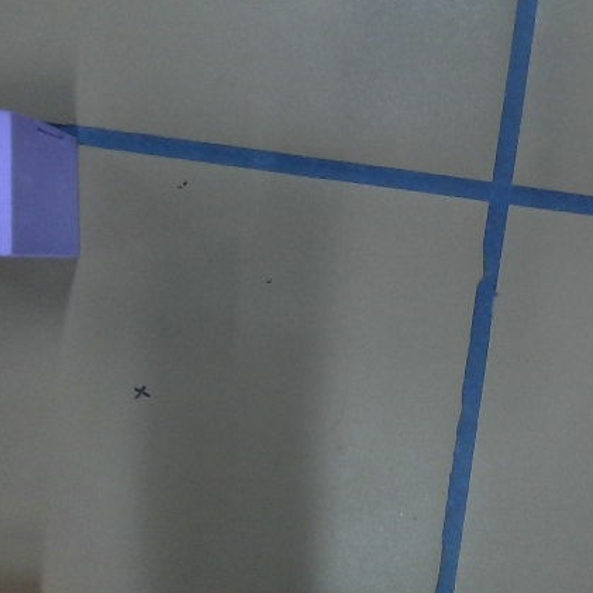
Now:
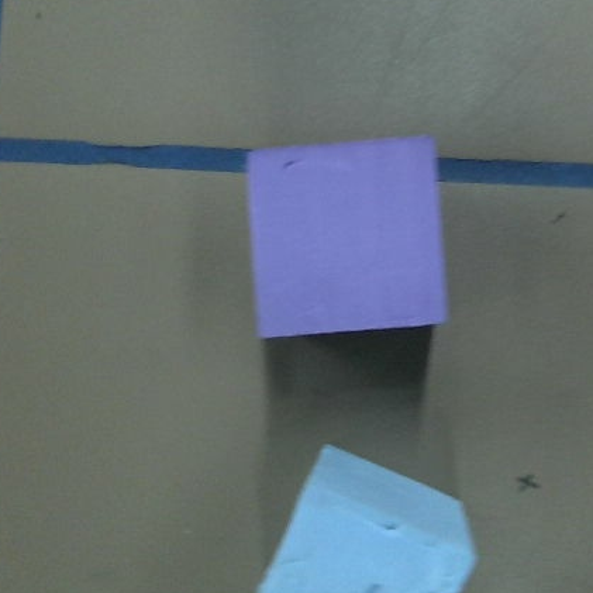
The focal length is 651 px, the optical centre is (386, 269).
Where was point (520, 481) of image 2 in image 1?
[136, 390]
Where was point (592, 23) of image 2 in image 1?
[224, 28]
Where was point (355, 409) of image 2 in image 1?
[9, 323]
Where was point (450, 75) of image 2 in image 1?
[105, 61]
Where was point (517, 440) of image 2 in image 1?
[135, 357]
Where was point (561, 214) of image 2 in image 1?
[185, 182]
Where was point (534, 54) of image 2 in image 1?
[175, 49]
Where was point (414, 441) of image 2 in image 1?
[54, 352]
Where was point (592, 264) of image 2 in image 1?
[206, 224]
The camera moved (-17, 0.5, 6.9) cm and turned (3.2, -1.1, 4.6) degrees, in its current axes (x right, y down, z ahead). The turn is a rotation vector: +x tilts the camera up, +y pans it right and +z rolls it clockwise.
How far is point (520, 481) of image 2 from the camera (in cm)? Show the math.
In image 1: (136, 390)
Lens distortion: small
Corrected for the turn = (136, 390) rotated by (-3.2, 1.1, -4.6) degrees = (159, 446)
Parallax in x = 159 - 520 = -361 px
Pixels from centre = 159 - 386 = -227 px
Depth = (focal length * move right - pixels from centre * move ahead) / parallax = (651 * (-17) - (-227) * 6.9) / (-361) = (-11067 - (-1566.3)) / (-361) = -9500.7 / (-361) = 26.3 cm
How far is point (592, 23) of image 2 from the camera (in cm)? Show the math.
In image 1: (224, 28)
Lens distortion: small
Corrected for the turn = (224, 28) rotated by (-3.2, 1.1, -4.6) degrees = (223, 82)
Parallax in x = 223 - 592 = -369 px
Pixels from centre = 223 - 386 = -163 px
Depth = (focal length * move right - pixels from centre * move ahead) / parallax = (651 * (-17) - (-163) * 6.9) / (-369) = (-11067 - (-1124.7)) / (-369) = -9942.3 / (-369) = 26.9 cm
